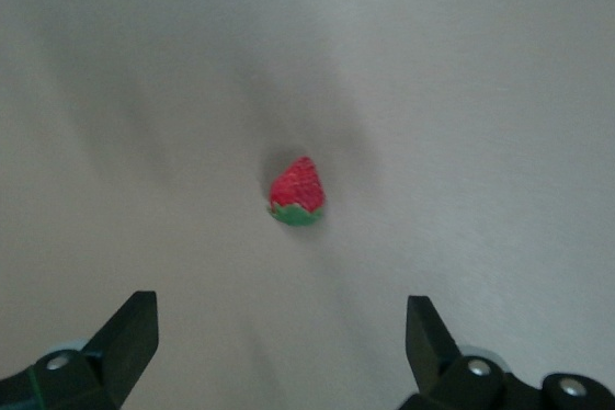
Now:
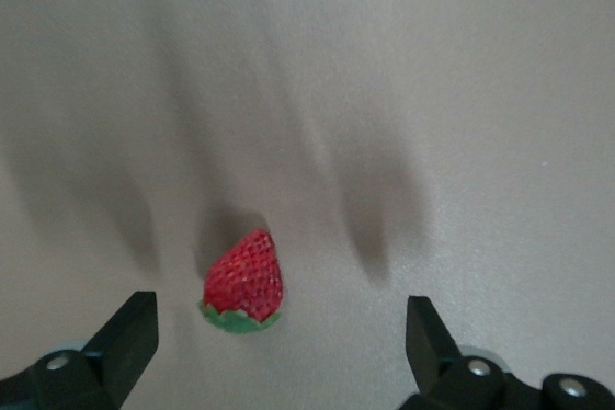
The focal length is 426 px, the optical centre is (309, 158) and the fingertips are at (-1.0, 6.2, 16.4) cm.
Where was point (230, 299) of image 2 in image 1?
[288, 196]
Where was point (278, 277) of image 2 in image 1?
[319, 185]
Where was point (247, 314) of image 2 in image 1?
[300, 205]
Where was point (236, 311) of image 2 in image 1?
[293, 204]
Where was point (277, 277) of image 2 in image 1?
[318, 184]
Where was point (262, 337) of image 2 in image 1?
[310, 235]
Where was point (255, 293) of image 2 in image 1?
[305, 192]
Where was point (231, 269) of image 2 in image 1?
[287, 178]
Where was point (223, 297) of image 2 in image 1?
[283, 196]
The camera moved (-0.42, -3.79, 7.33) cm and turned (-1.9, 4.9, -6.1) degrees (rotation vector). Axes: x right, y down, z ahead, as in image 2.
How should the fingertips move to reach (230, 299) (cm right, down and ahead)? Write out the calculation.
In image 1: (288, 196)
Lens distortion: small
Without the rotation = (288, 196) rotated by (1.9, -4.9, 6.1) degrees = (248, 178)
Shift in y = 178 - 299 = -121 px
Pixels from centre = 178 - 158 = 20 px
Depth = (focal length * move down - pixels from centre * move ahead) / shift = (426 * (-3.79) - 20 * 7.33) / (-121) = (-1614.54 - 146.6) / (-121) = -1761.14 / (-121) = 14.6 cm
Right of the camera = (x - centre x) * depth / focal length = (230 - 309) * 14.6 / 426 = -2.7 cm
Down from the camera = (y - centre y) * depth / focal length = (299 - 158) * 14.6 / 426 = 4.8 cm
From the fingertips = (right, down, depth) - fingertips = (-2.7, 4.8, 14.6) - (-1.0, 6.2, 16.4) = (-1.7, -1.4, -1.8) cm
Would the fingertips close on that exact spot? maybe
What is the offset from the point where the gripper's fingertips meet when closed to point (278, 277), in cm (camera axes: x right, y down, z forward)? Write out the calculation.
In image 1: (319, 185)
Lens distortion: small
Without the rotation = (319, 185) rotated by (1.9, -4.9, 6.1) degrees = (280, 170)
Shift in y = 170 - 277 = -107 px
Pixels from centre = 170 - 158 = 12 px
Depth = (focal length * move down - pixels from centre * move ahead) / shift = (426 * (-3.79) - 12 * 7.33) / (-107) = (-1614.54 - 87.96) / (-107) = -1702.5 / (-107) = 15.9 cm
Right of the camera = (x - centre x) * depth / focal length = (278 - 309) * 15.9 / 426 = -1.2 cm
Down from the camera = (y - centre y) * depth / focal length = (277 - 158) * 15.9 / 426 = 4.4 cm
From the fingertips = (right, down, depth) - fingertips = (-1.2, 4.4, 15.9) - (-1.0, 6.2, 16.4) = (-0.2, -1.8, -0.5) cm
Would the fingertips close on that exact spot? maybe
